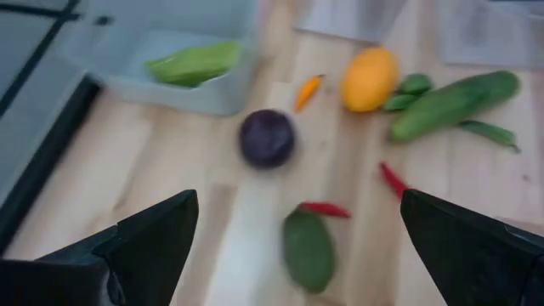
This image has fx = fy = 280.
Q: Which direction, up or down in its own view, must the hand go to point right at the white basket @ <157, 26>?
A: up
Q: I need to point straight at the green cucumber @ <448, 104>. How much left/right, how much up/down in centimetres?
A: 17.4 right, 0.7 up
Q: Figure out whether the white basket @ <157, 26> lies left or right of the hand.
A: left
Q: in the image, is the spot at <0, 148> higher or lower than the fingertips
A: higher
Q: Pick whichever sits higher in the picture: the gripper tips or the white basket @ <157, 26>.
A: the white basket @ <157, 26>
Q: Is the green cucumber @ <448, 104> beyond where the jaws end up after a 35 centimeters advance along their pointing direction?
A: no
